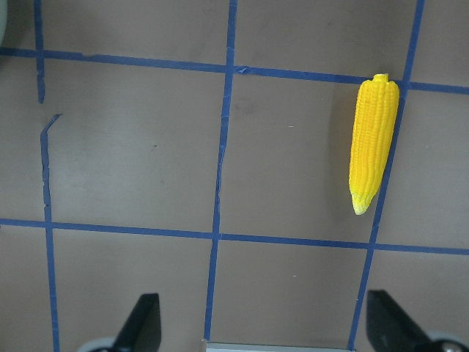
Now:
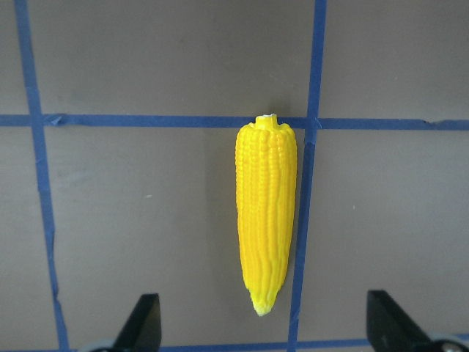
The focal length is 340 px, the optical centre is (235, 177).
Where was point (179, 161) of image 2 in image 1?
[315, 104]
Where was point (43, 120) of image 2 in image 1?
[234, 69]
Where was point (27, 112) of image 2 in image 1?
[224, 63]
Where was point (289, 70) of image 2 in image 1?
[395, 48]
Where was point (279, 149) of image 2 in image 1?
[391, 94]
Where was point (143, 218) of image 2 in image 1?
[284, 141]
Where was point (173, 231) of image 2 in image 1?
[303, 152]
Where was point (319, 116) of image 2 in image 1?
[410, 80]
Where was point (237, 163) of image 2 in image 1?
[360, 103]
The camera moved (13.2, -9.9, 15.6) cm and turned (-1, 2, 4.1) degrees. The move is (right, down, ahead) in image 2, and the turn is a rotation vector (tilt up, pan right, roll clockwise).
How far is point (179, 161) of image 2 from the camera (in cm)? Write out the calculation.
Same point in image 1: (315, 104)
Lens distortion: small
With the camera's turn undone = (315, 104) rotated by (1, -2, -4.1) degrees = (297, 93)
Parallax in x = 297 − 179 = 118 px
Pixels from centre = 297 − 235 = 62 px
Depth = (focal length × move right − pixels from centre × move ahead) / parallax = (340 × 13.2 − 62 × 15.6) / 118 = (4488 − 967.2) / 118 = 3520.8 / 118 = 29.8 cm
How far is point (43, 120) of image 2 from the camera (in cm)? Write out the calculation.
Same point in image 1: (234, 69)
Lens distortion: small
With the camera's turn undone = (234, 69) rotated by (1, -2, -4.1) degrees = (214, 63)
Parallax in x = 214 − 43 = 171 px
Pixels from centre = 214 − 235 = -21 px
Depth = (focal length × move right − pixels from centre × move ahead) / parallax = (340 × 13.2 − (-21) × 15.6) / 171 = (4488 − (-327.6)) / 171 = 4815.6 / 171 = 28.2 cm
